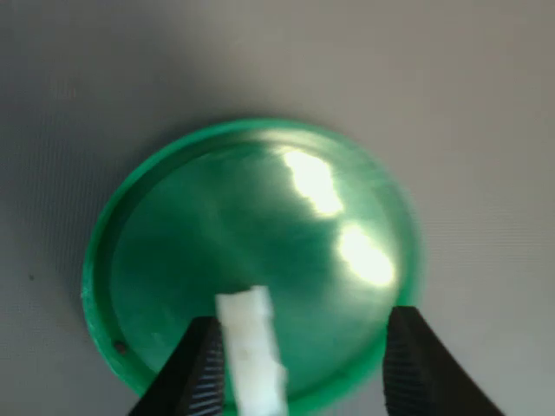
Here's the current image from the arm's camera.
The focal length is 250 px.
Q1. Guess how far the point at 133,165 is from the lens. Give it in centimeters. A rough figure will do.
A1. Roughly 10 centimeters.

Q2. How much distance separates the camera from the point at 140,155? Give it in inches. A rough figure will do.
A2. Close to 4 inches.

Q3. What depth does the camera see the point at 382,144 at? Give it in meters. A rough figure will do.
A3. Maybe 0.12 meters.

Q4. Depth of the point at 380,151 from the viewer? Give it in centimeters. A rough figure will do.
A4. That's 12 centimeters.

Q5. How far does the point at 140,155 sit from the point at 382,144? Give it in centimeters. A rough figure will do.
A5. About 13 centimeters, straight-line.

